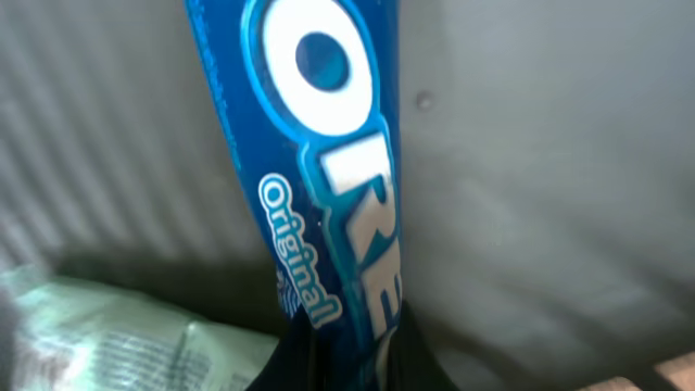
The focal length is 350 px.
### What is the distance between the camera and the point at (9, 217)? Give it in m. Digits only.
0.128

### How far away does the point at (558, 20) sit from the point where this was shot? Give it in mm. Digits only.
112

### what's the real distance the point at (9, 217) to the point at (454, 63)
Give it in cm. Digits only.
16.8

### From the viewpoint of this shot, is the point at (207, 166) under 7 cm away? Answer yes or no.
no

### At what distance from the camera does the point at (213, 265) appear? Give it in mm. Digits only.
130

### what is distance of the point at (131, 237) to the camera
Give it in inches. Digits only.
5.1

